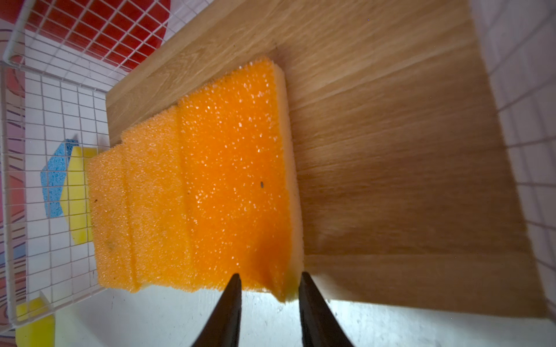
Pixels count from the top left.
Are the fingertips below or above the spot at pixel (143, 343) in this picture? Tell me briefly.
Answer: The fingertips appear above the spot at pixel (143, 343) in the picture.
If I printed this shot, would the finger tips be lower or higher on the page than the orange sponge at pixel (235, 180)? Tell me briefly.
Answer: In the shot, the finger tips appear lower than the orange sponge at pixel (235, 180).
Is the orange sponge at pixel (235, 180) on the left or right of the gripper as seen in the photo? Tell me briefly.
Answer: It's left for the orange sponge at pixel (235, 180).
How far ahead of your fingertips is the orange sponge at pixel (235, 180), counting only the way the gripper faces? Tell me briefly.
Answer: About 1.3 inches, forward only.
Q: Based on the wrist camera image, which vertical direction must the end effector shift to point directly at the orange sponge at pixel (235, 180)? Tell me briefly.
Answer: It has to go up to point at the orange sponge at pixel (235, 180).
